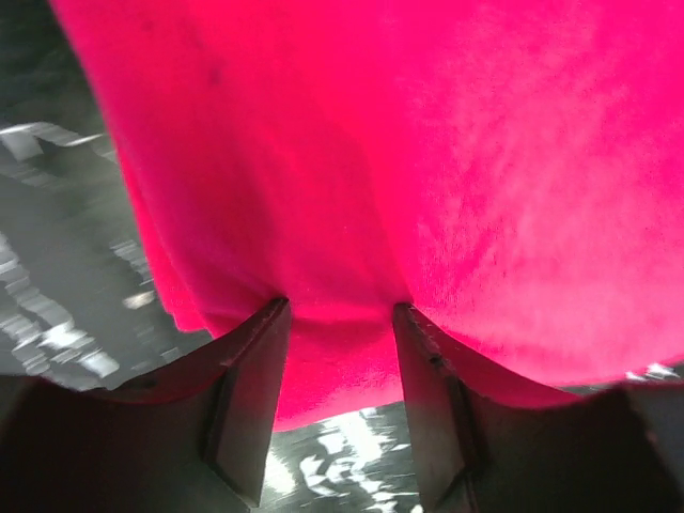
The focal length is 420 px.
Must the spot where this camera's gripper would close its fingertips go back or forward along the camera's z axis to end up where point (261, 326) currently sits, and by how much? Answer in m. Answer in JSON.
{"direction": "back", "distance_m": 0.033}

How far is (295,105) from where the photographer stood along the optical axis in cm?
11.5

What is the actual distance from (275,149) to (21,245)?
0.277 ft

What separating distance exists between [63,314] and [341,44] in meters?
0.125

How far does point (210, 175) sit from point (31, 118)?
1.92 inches

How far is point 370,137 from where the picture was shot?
0.120 metres

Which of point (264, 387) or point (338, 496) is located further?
point (338, 496)

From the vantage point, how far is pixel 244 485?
3.71 inches

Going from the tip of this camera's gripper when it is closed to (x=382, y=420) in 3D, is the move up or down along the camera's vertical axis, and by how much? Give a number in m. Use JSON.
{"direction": "down", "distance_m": 0.056}

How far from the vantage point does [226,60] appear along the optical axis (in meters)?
0.108

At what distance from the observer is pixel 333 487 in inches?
8.40

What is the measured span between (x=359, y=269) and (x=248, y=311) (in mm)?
40

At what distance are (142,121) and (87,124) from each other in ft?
0.054

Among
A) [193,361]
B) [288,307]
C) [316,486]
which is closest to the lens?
[193,361]

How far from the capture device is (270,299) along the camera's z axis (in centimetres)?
14.0

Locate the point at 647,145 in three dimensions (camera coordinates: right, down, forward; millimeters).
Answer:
(97, -37, 131)

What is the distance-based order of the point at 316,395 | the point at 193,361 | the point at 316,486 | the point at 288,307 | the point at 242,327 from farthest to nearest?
the point at 316,486, the point at 316,395, the point at 288,307, the point at 242,327, the point at 193,361

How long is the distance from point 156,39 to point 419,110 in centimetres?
7.2

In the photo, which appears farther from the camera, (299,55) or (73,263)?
(73,263)

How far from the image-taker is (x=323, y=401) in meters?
0.162

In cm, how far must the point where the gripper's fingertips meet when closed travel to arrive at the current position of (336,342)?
1.1

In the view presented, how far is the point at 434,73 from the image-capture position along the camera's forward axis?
0.115m

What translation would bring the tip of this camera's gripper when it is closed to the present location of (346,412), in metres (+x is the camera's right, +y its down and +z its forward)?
(0.003, 0.043, 0.021)

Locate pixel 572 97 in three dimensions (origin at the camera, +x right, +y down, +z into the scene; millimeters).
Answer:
(68, -48, 123)

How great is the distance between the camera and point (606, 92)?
0.404 feet

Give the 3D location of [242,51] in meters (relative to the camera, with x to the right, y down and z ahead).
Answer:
(-0.026, -0.054, 0.107)

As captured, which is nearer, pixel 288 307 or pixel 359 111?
pixel 359 111
